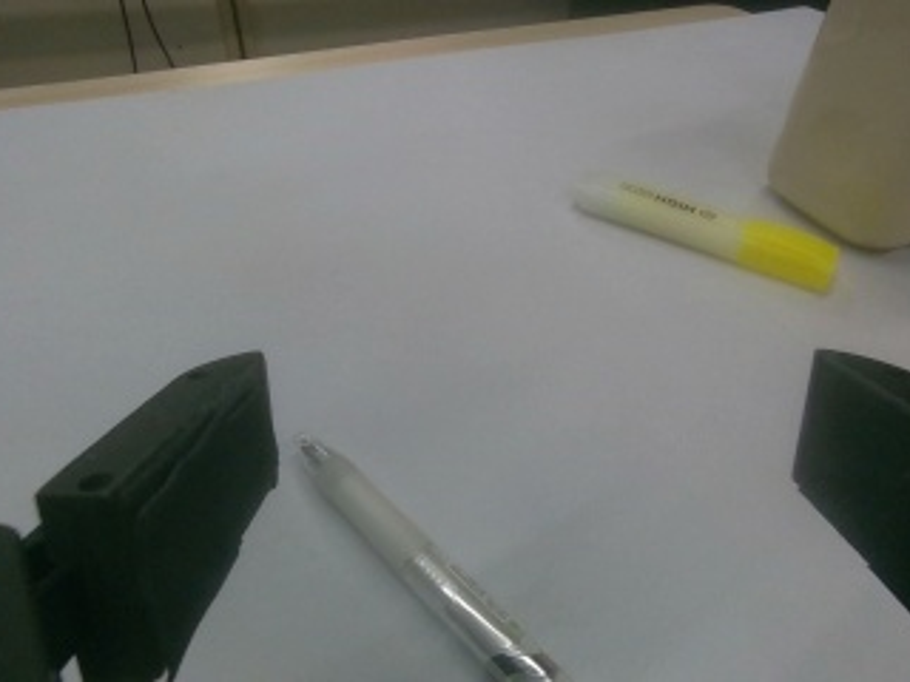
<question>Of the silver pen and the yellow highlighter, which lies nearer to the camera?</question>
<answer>silver pen</answer>
